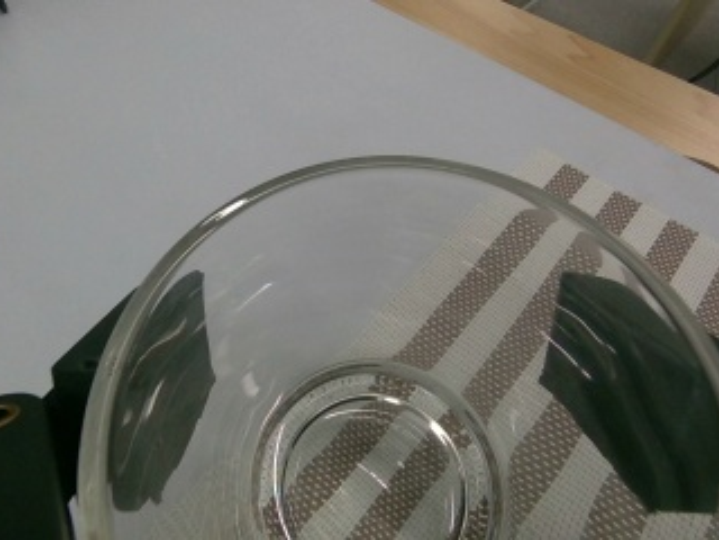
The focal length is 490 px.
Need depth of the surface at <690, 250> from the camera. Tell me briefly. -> Looks like 18.9cm.
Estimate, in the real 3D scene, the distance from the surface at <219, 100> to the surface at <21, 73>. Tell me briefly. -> roughly 9.7cm
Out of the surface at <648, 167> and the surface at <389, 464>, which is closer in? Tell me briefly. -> The surface at <389, 464>.
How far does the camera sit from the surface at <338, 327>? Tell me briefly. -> Around 15.5cm.
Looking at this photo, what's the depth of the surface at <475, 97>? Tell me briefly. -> Around 23.2cm.
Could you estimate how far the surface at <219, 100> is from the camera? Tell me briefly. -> About 22.1cm.
